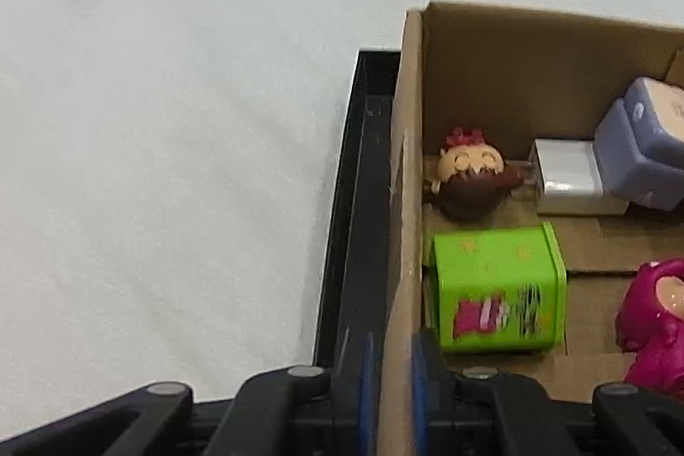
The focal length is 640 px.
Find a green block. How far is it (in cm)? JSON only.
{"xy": [499, 288], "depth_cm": 24.4}
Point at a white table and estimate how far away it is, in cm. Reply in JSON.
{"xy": [57, 133], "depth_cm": 36.0}
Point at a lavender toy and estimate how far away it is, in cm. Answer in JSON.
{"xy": [658, 142], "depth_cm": 25.9}
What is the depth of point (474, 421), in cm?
9.5
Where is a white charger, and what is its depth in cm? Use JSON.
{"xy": [568, 176], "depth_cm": 29.7}
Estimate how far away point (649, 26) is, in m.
0.260
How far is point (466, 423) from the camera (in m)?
0.094
